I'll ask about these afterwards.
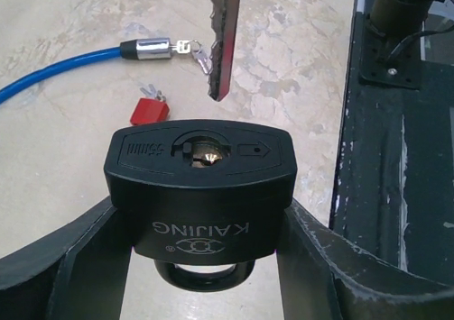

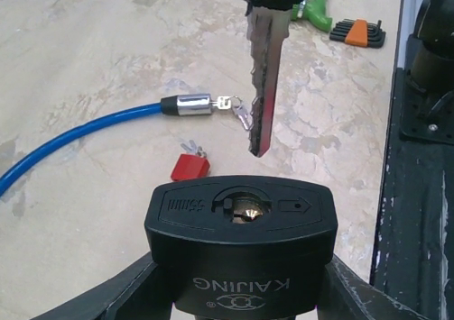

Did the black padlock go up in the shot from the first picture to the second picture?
No

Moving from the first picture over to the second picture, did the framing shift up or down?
Up

